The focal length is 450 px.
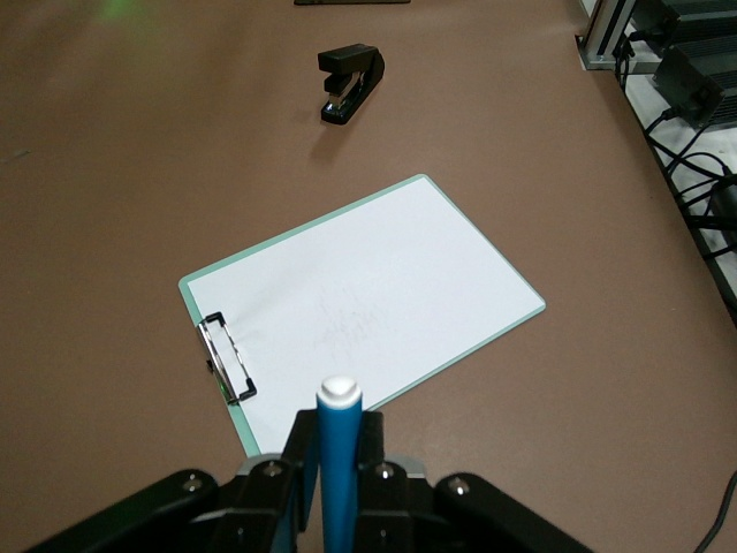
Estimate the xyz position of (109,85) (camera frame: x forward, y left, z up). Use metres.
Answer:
(0.667, 0.395, 0.291)

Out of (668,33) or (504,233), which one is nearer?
(504,233)

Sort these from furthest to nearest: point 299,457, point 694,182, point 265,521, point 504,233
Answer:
point 694,182, point 504,233, point 299,457, point 265,521

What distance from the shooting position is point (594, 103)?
2.045 feet

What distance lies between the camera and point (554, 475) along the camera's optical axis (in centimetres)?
35.2

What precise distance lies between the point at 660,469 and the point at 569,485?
0.077 m

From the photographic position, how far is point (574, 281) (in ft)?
1.495

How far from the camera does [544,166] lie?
1.813ft

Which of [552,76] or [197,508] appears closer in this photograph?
[197,508]

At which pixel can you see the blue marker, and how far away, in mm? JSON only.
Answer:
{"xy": [339, 462], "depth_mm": 147}

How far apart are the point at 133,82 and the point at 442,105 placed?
469mm

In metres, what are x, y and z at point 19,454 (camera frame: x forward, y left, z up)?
(0.369, 0.294, -0.147)

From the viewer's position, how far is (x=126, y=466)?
36.2cm

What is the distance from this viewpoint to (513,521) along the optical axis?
97 mm

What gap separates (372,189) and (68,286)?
34.7 centimetres

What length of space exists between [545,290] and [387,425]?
210 millimetres

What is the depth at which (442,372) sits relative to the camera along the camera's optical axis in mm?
402

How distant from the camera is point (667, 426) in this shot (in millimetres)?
372
